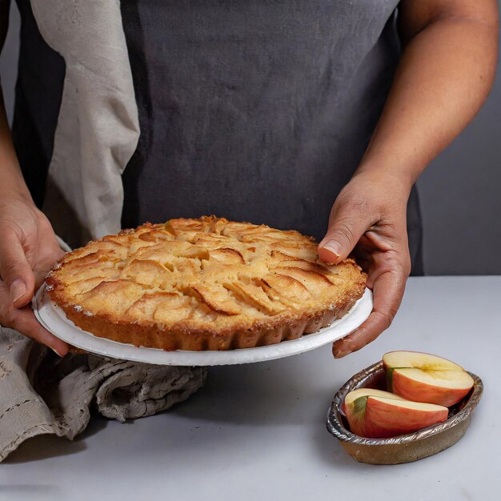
- How far into the scene is the fresh apple slice seen at (388, 414), counting from the camera? Say it as you would aloud.
- Eighty-one centimetres
- From the brown glazed bowl seen at (398, 442), how far is the pie stand seen at (194, 358)? Say it as you would aloud.
- Seventeen centimetres
- Is the pie stand seen at (194, 358) less than 200 centimetres away from where the picture was taken? Return a boolean.
- True
